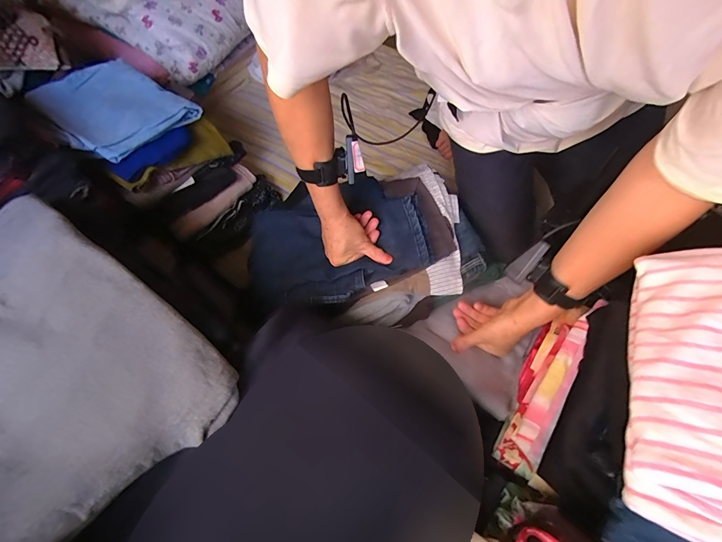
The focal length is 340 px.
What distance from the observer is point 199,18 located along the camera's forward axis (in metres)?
0.927

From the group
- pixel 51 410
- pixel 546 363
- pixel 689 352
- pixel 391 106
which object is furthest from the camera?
pixel 391 106

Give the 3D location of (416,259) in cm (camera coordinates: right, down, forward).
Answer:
(8.9, -1.9, 54.9)

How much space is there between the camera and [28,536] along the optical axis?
291 mm

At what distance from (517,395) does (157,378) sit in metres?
0.474

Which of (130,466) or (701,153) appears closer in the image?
(701,153)

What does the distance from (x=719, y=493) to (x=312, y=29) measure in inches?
16.75

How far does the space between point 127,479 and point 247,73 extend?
1.160 metres

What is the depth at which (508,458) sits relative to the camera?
0.456 metres

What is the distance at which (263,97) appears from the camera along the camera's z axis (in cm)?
118.9

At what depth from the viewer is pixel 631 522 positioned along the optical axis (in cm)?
26.4

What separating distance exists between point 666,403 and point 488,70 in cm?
30.2

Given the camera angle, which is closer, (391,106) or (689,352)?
(689,352)

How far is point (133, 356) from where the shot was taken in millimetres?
368

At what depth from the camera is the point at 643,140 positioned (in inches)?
23.50

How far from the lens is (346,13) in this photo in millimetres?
262

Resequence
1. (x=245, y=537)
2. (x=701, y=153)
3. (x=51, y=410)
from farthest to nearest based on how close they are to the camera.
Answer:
(x=245, y=537)
(x=51, y=410)
(x=701, y=153)

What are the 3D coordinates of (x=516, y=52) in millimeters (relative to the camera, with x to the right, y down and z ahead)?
(129, -182, 284)

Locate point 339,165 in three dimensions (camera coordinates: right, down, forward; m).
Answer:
(-0.031, -0.156, 0.505)

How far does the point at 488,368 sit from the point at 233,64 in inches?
43.88

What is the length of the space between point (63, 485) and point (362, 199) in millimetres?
519

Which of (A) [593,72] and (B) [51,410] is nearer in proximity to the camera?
(A) [593,72]

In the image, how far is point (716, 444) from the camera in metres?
0.222
